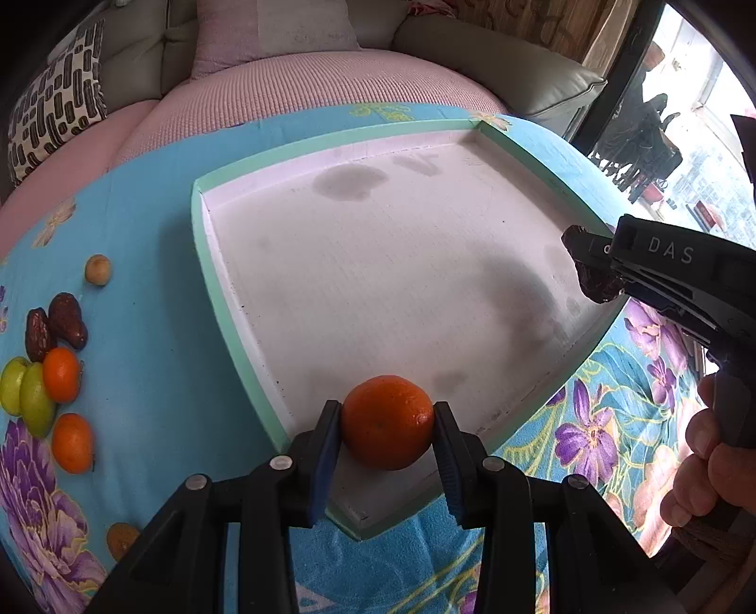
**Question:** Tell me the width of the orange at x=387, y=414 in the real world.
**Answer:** around 1.4 inches

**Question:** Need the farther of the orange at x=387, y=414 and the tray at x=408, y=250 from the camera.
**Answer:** the tray

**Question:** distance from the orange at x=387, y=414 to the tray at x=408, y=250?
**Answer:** around 4.4 inches

